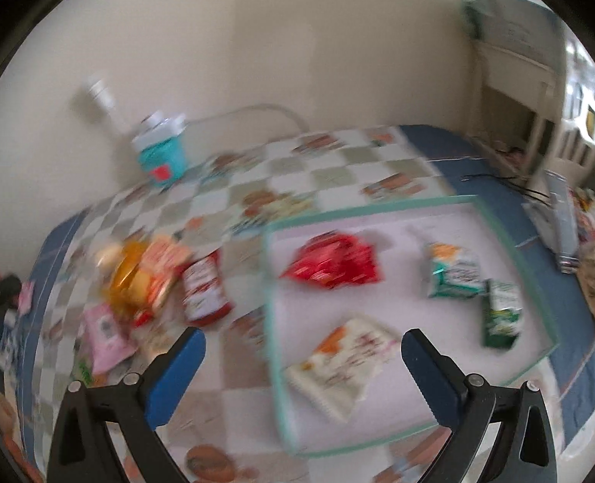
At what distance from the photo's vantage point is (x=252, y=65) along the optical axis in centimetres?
36.1

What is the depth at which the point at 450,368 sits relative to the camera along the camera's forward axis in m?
0.063

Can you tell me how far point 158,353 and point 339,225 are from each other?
258 mm

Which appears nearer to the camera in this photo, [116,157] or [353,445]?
[353,445]

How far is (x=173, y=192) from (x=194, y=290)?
0.275 m

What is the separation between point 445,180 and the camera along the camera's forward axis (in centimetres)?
33.4

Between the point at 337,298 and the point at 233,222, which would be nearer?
the point at 337,298

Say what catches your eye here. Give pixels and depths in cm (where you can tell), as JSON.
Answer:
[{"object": "dark green packet", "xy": [503, 314]}, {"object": "teal-white packet", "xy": [453, 271], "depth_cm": 19.4}, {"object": "white-orange packet", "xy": [339, 369], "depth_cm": 16.3}, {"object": "red bag", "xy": [336, 262], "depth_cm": 21.4}, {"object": "stand", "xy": [564, 223]}, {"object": "green-rimmed white tray", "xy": [374, 210], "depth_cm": 27.1}]

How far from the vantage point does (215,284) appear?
0.233 metres

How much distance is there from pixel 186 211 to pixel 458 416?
0.404 metres

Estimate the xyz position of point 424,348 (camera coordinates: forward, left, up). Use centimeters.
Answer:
(7.9, -5.2, -4.3)

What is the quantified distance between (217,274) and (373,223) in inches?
7.66

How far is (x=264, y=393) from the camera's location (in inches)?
6.87

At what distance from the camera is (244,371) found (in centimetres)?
19.0

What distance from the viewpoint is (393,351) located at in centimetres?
16.8

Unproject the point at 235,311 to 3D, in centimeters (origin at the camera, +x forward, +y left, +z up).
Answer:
(23.3, 6.5, -7.2)

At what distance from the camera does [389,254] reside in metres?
0.252

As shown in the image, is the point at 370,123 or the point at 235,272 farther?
the point at 370,123
